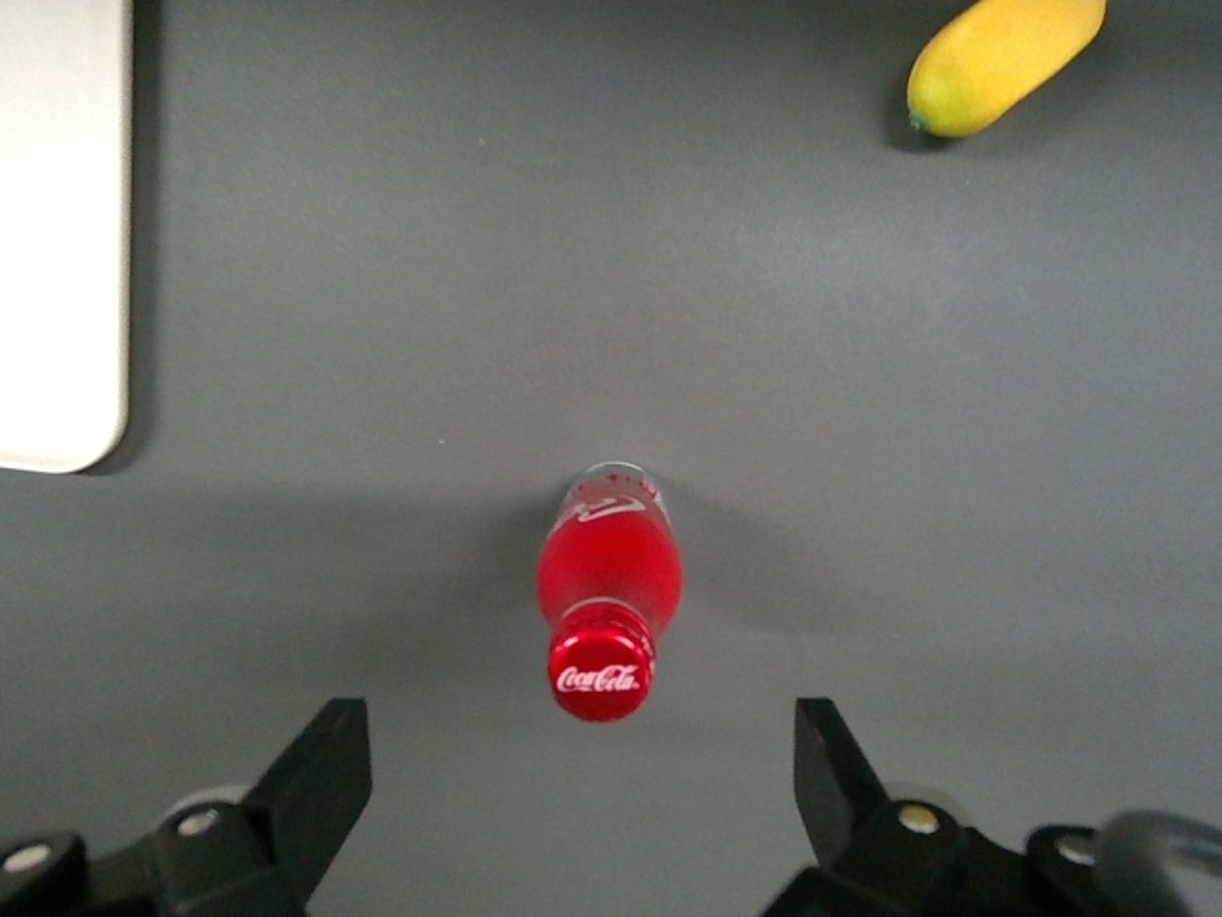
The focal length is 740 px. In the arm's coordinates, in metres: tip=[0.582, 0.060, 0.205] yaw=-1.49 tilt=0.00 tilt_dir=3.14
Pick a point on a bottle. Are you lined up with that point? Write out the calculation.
Bottle: pixel (608, 577)
Going straight down, the gripper lands at: (580, 668)
Gap right in the image: about 0.007 m
Gap up in the image: about 0.011 m
Image right, in the arm's axes = (cos(yaw), sin(yaw)) = (cos(-1.49), sin(-1.49)) = (0.081, -0.997)
Image up, in the arm's axes = (-sin(yaw), cos(yaw)) = (0.997, 0.081)
Move = gap right * image right + gap up * image up = 0.007 * (0.081, -0.997) + 0.011 * (0.997, 0.081) = (0.012, -0.006) m
New position = tip + move = (0.582, 0.060) + (0.012, -0.006) = (0.594, 0.054) m
Distance to move = sqrt(0.012^2 + (-0.006)^2) = 0.013 m
Lined up (within 0.02 m)? 0.013 < 0.02, so yes
